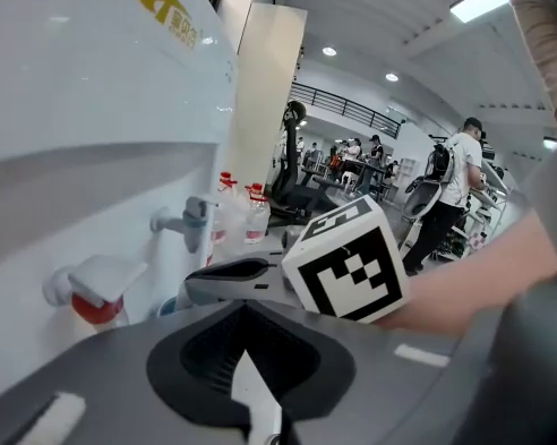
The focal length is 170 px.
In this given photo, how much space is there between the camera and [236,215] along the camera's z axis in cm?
98.7

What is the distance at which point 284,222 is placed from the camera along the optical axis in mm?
1660

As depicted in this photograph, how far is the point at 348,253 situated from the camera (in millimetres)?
96

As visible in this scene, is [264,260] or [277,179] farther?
[277,179]

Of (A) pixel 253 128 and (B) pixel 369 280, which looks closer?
(B) pixel 369 280

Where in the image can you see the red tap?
(95, 294)

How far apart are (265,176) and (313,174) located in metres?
0.73

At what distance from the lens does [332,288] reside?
9.8cm

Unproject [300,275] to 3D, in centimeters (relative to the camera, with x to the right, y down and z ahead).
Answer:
(1.3, 3.1, 9.9)

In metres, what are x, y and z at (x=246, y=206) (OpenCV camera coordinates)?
(-0.188, -0.094, 0.987)

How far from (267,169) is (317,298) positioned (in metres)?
1.20

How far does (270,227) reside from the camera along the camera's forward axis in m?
1.60

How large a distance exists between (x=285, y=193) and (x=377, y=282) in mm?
1275

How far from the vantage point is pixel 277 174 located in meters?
1.54

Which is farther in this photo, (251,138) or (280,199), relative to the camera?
(280,199)

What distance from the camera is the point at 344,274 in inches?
3.82

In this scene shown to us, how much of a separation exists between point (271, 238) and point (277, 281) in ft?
4.61

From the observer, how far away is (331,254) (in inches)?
3.79
